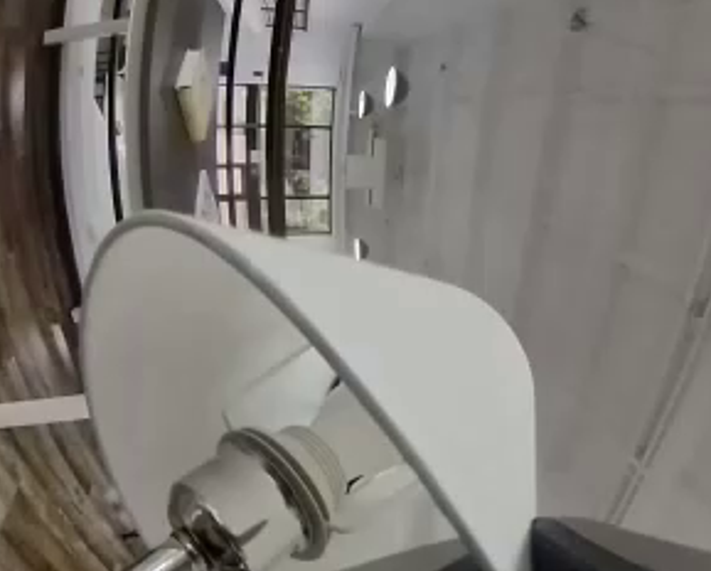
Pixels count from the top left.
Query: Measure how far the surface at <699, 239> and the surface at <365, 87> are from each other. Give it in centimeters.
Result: approx 609 cm
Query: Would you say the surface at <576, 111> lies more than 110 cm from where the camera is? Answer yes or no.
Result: yes
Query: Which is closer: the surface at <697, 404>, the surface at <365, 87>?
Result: The surface at <697, 404> is nearer the lens.
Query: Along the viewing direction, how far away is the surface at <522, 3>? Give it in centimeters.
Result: About 315 cm from the camera.
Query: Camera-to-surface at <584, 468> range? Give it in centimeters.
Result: Its depth is about 275 cm.
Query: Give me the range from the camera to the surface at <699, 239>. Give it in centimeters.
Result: The depth is 166 cm.
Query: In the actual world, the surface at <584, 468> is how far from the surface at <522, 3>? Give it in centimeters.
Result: It's about 477 cm.
